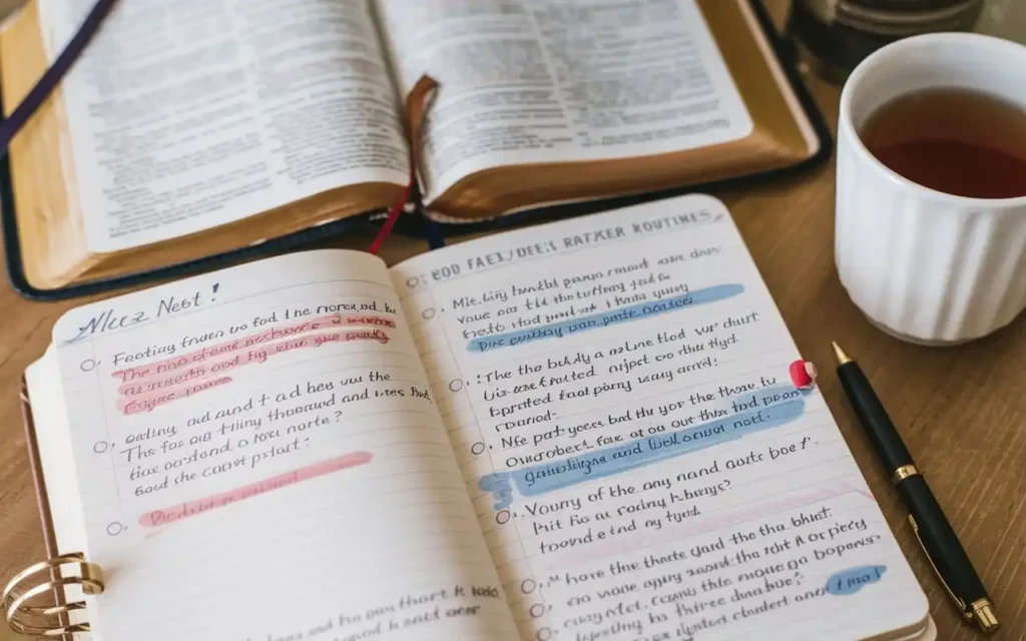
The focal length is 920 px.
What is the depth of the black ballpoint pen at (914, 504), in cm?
45.8
